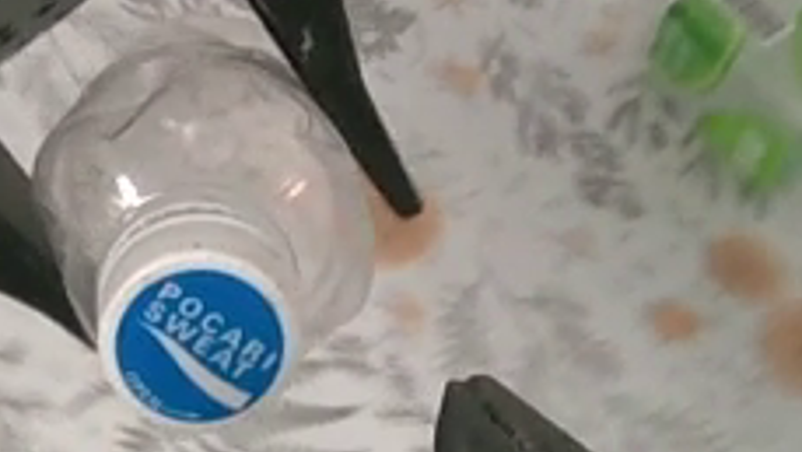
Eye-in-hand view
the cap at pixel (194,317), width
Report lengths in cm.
2.7 centimetres
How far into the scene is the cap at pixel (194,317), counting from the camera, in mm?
195 millimetres
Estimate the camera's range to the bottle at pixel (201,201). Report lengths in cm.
21.6 centimetres
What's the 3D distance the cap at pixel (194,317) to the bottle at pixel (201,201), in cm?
2.7 centimetres
